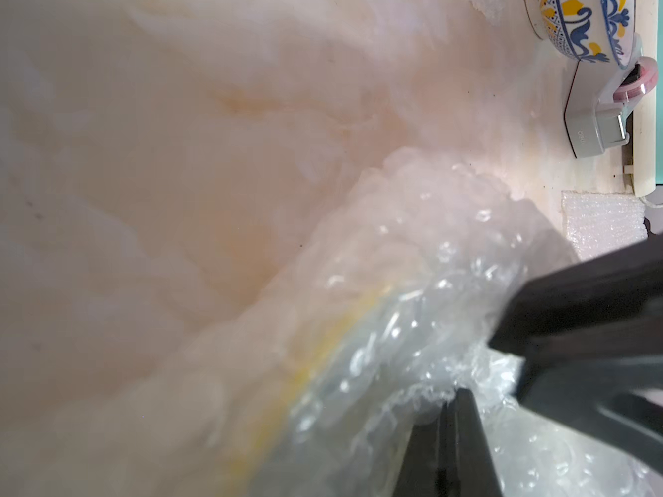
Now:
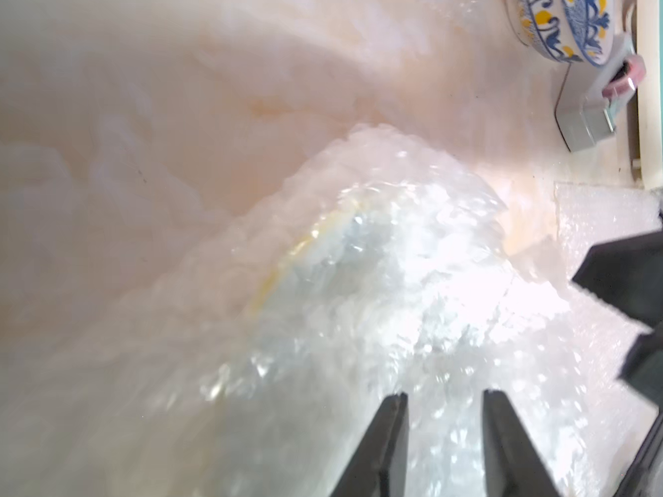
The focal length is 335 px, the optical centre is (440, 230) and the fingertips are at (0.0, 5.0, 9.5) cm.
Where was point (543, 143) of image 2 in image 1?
[552, 149]
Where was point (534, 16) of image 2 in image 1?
[560, 5]
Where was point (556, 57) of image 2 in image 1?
[578, 54]
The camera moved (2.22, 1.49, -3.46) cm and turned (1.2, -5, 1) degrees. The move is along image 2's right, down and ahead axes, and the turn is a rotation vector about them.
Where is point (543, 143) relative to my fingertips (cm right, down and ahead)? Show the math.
In image 1: (552, 149)
Lens distortion: small
Corrected for the turn = (552, 149) rotated by (-1.2, 5, -1) degrees = (583, 152)
Disparity in x = 583 - 543 = 40 px
Pixels from centre = 583 - 440 = 143 px
Depth = (focal length * move right - pixels from centre * move ahead) / disparity = (335 * 2.22 - 143 * (-3.46)) / 40 = (743.7 - (-494.78)) / 40 = 1238.48 / 40 = 31.0 cm
Right of the camera: about 9.5 cm
Down from the camera: about -7.5 cm
Offset = (right, down, depth) - fingertips = (9.5, -7.5, 31.0) - (0.0, 5.0, 9.5) = (9.5, -12.5, 21.5) cm
Is that point where the fingertips would close? no
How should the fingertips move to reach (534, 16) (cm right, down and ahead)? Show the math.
In image 1: (560, 5)
Lens distortion: small
Corrected for the turn = (560, 5) rotated by (-1.2, 5, -1) degrees = (588, 5)
Disparity in x = 588 - 534 = 54 px
Pixels from centre = 588 - 440 = 148 px
Depth = (focal length * move right - pixels from centre * move ahead) / disparity = (335 * 2.22 - 148 * (-3.46)) / 54 = (743.7 - (-512.08)) / 54 = 1255.78 / 54 = 23.3 cm
Right of the camera: about 6.5 cm
Down from the camera: about -13.9 cm
Offset = (right, down, depth) - fingertips = (6.5, -13.9, 23.3) - (0.0, 5.0, 9.5) = (6.5, -18.9, 13.8) cm
Is that point where the fingertips would close? no
